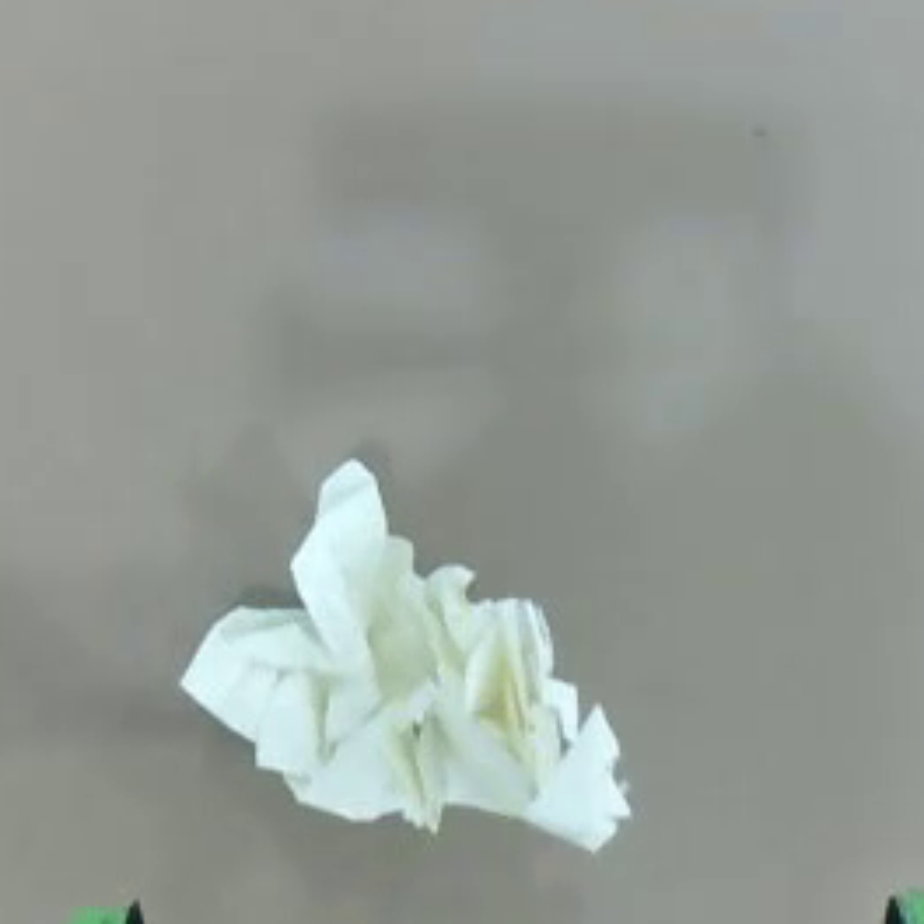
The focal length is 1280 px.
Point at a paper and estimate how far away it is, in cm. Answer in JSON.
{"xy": [400, 698], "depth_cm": 18.8}
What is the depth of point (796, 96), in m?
0.204
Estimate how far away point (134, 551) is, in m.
0.208
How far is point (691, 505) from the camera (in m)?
0.213
